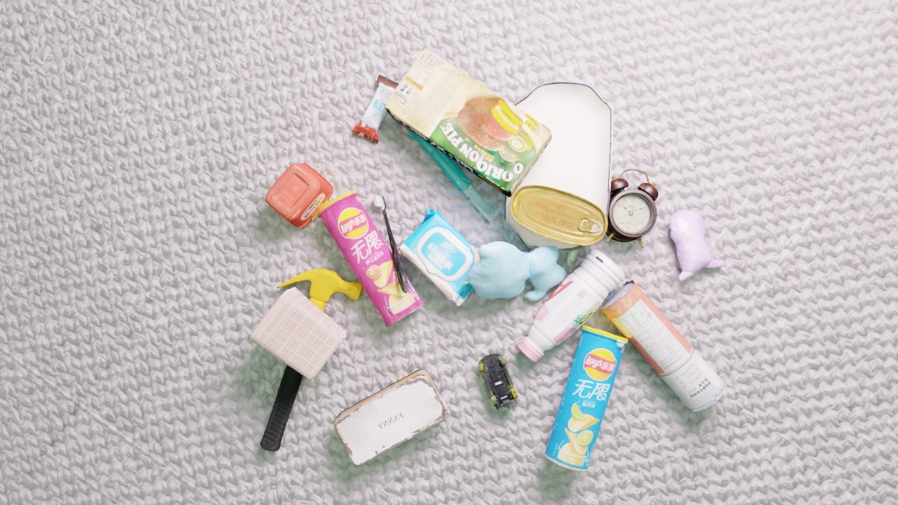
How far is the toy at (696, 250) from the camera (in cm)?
101.6
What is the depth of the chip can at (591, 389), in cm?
98.6
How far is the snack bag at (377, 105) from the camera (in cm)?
103.1
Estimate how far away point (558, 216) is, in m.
0.945
